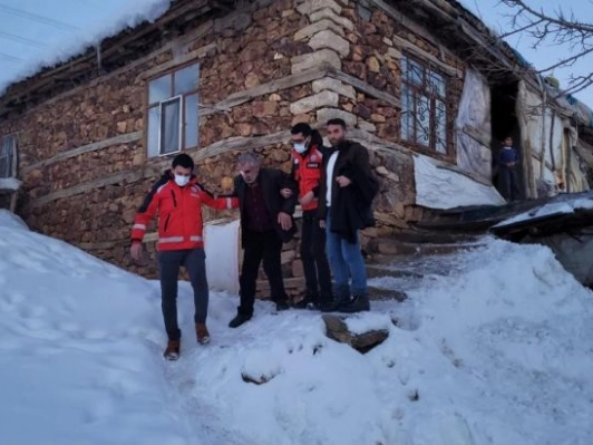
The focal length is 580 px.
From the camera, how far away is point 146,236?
8414 mm

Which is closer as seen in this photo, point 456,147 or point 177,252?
point 177,252

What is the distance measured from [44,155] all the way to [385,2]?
264 inches

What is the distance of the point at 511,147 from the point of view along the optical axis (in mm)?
10047

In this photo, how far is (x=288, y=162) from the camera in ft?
22.0

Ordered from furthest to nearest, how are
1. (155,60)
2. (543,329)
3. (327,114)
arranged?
(155,60)
(327,114)
(543,329)

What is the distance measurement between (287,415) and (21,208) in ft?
30.1

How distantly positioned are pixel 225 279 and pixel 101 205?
3.04 m

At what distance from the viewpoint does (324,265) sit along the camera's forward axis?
4.91 m

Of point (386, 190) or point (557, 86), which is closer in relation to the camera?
point (386, 190)

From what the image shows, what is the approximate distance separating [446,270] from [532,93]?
6324 mm

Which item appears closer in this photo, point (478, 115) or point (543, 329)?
point (543, 329)

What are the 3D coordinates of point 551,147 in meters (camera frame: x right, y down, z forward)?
(5.05, -1.48, 11.52)

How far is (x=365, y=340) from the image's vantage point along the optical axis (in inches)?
157

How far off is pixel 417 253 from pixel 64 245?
416 cm

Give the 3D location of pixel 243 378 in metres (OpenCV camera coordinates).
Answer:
(-0.36, 1.05, 3.91)

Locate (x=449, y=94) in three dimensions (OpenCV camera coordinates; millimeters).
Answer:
(2321, -1941, 8797)

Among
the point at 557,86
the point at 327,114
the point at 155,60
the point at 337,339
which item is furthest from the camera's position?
the point at 557,86

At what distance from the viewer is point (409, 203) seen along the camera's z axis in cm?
745

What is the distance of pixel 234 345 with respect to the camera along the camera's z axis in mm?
4430

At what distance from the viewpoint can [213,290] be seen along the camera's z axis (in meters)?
7.31

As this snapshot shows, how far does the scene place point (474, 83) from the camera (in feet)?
30.7

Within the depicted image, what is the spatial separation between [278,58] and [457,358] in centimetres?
427
